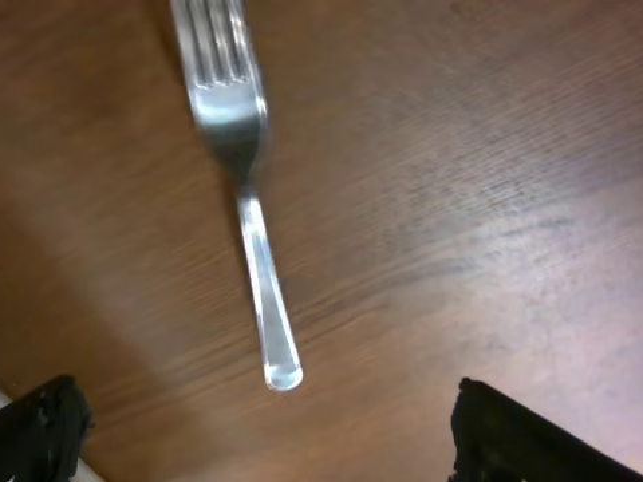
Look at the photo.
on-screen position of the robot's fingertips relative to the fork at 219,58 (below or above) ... below
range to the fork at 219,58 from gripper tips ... 12.3 cm
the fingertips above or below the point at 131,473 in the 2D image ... above
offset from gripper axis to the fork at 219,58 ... left 1.8 cm, up 6.5 cm
